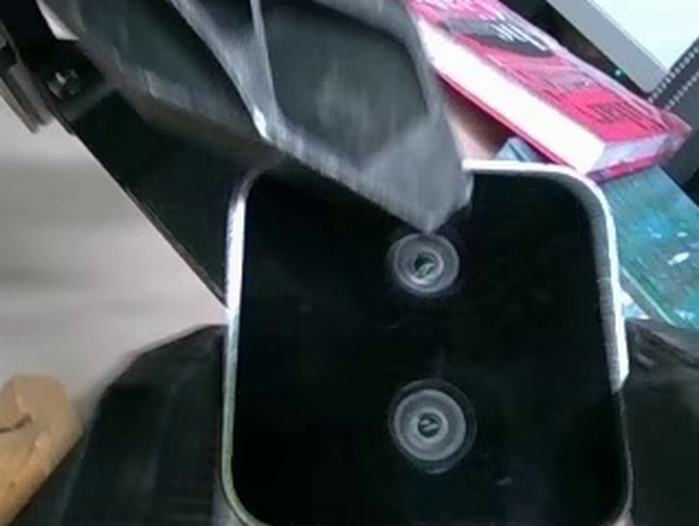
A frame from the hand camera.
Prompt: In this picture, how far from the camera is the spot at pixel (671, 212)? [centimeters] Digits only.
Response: 58.2

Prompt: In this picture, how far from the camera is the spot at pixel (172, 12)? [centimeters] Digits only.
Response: 7.1

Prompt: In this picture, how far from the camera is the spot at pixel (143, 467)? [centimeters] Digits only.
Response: 7.0

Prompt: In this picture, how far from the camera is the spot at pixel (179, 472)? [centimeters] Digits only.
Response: 7.7

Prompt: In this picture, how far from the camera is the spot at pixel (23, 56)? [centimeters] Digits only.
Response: 13.2

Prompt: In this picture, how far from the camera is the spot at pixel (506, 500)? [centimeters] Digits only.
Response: 9.3

